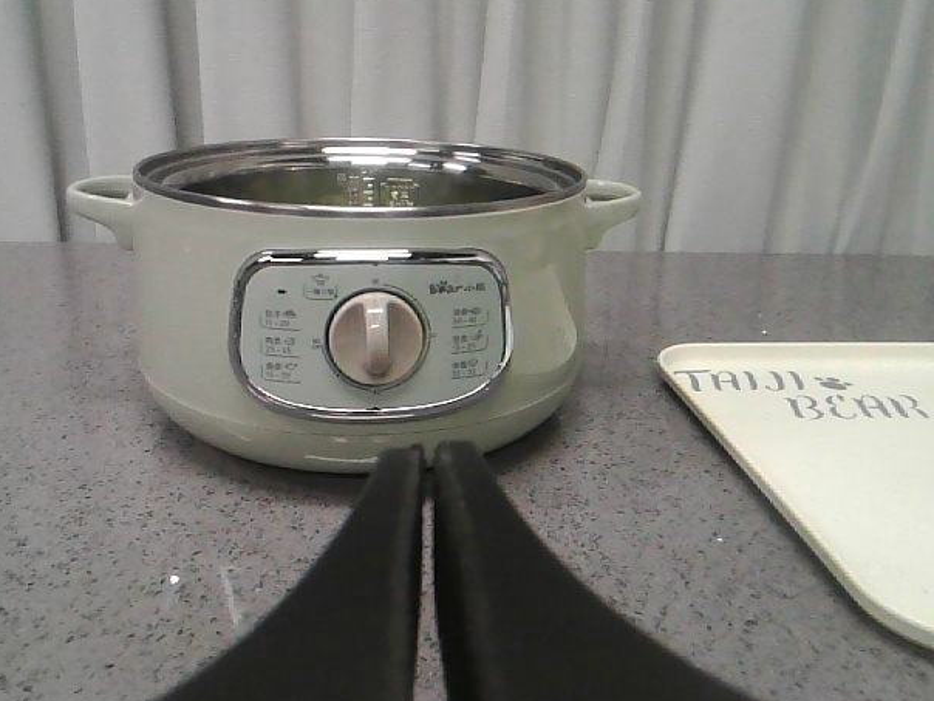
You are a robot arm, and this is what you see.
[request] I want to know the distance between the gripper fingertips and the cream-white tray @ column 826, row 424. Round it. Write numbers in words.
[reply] thirty-eight centimetres
